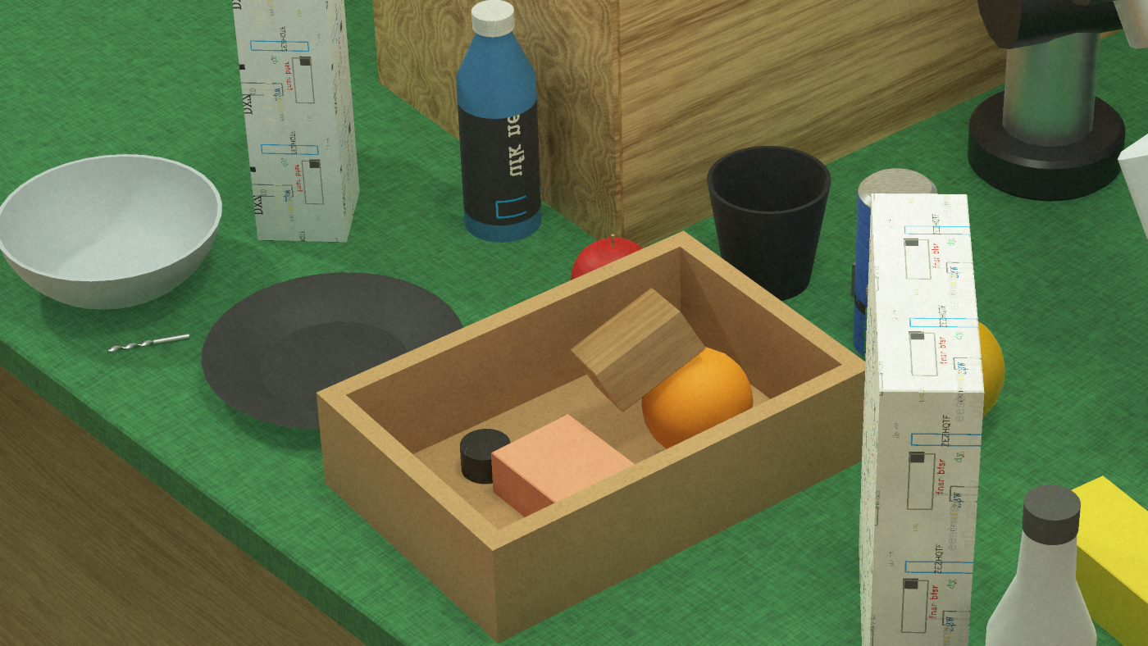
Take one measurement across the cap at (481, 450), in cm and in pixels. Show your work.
Physical span ≈ 3.8 cm
Edges: (468, 480), (491, 429)
Span in the image = sqrt((491 - 468)^2 + (480 - 429)^2) = 56 px
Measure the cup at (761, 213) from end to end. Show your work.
Physical span ≈ 10.0 cm
Edges: (748, 276), (776, 146)
Span in the image = sqrt((776 - 748)^2 + (276 - 146)^2) = 133 px
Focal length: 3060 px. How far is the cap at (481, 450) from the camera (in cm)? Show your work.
Depth = focal length * physical span / span in the image = 3060 * 3.8 / 56 = 207.6 cm
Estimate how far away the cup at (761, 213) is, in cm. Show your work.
Depth = focal length * physical span / span in the image = 3060 * 10.0 / 133 = 230.1 cm
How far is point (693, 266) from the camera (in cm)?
209.8
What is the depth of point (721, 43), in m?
2.184
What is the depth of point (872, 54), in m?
2.291
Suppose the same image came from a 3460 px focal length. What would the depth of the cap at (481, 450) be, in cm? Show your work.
Depth = focal length * physical span / span in the image = 3460 * 3.8 / 56 = 234.8 cm
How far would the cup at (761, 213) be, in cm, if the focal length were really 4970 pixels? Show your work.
Depth = focal length * physical span / span in the image = 4970 * 10.0 / 133 = 373.7 cm
